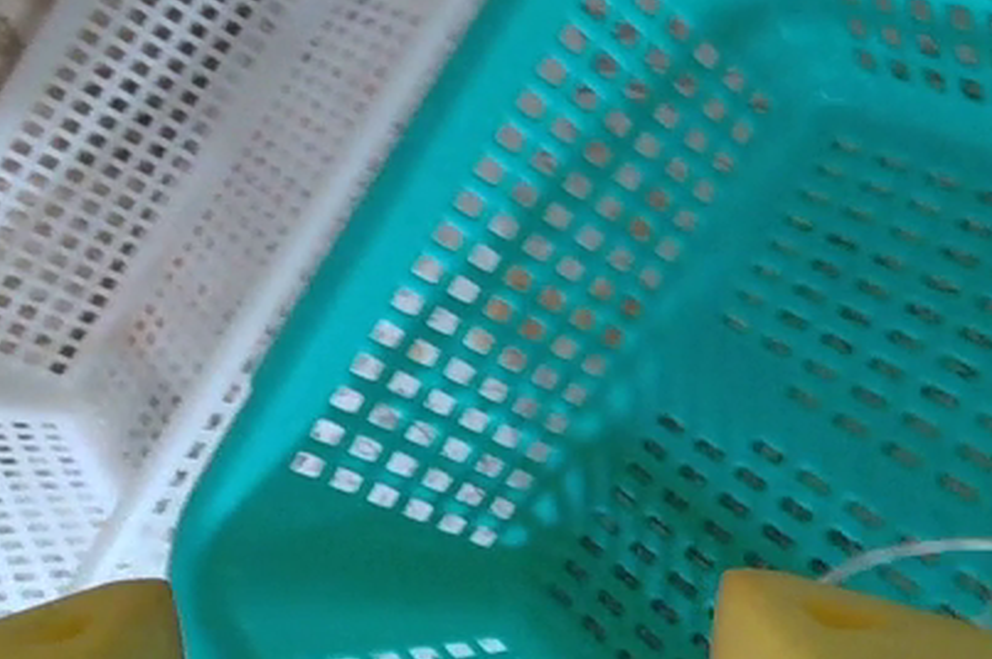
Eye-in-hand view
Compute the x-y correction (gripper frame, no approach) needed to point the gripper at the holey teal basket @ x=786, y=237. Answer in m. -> right by 0.106m, down by 0.046m
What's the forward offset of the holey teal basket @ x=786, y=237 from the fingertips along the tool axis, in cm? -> 19.5cm
